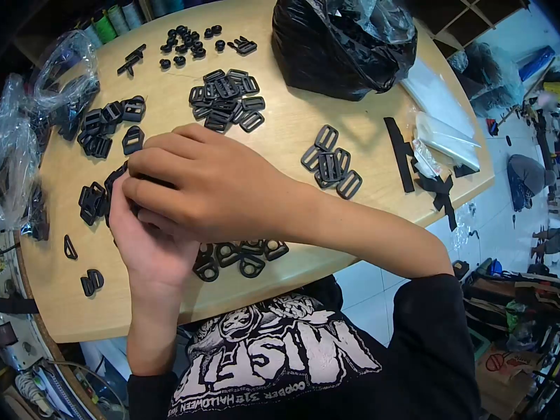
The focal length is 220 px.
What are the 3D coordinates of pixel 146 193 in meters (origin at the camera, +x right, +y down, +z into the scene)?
(-0.090, -0.012, 0.126)

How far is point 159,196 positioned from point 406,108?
427 millimetres

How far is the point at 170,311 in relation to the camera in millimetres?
179

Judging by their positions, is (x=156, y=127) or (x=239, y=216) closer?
(x=239, y=216)

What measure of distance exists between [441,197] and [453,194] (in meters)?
0.050

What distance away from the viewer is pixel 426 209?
32.7 centimetres

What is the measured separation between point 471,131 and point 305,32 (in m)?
0.470

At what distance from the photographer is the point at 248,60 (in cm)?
29.1

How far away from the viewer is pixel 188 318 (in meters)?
0.261

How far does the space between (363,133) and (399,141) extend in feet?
0.251

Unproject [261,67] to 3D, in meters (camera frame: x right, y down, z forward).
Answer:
(-0.031, -0.232, 0.295)

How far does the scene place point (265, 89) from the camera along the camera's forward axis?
0.293 meters

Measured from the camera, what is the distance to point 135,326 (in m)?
0.180

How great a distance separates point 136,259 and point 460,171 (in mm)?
566

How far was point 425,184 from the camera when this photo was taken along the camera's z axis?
32.5 cm

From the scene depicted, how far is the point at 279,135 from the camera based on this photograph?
0.947 ft

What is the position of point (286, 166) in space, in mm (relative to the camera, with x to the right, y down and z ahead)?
(8, -58, 286)

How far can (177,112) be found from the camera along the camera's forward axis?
26.8cm

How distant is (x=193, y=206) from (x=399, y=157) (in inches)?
13.23

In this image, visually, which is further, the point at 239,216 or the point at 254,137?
the point at 254,137
